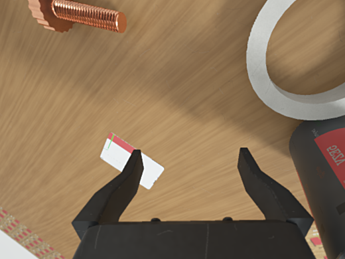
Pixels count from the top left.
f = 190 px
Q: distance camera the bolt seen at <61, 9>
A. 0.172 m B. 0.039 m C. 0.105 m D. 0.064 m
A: A.
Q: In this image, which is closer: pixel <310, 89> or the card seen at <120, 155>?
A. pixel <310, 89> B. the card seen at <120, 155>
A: A.
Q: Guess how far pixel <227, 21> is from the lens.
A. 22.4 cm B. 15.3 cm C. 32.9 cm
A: B.
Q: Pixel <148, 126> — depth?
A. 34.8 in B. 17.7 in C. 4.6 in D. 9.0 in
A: D.
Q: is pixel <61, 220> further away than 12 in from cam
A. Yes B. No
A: A.
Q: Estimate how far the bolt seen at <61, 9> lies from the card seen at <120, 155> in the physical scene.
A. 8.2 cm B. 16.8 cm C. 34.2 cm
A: B.
